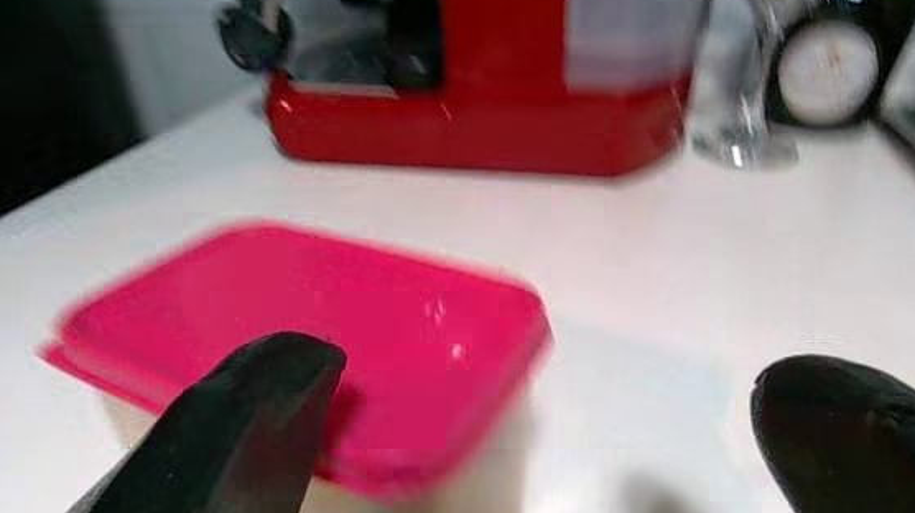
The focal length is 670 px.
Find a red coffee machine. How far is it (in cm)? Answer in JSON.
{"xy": [537, 50], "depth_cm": 35.4}
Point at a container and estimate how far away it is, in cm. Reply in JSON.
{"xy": [142, 342], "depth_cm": 13.8}
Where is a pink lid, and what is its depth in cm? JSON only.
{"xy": [441, 341], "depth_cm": 13.6}
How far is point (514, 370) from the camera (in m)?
0.13
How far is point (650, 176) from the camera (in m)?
0.40
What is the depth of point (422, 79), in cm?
38.9
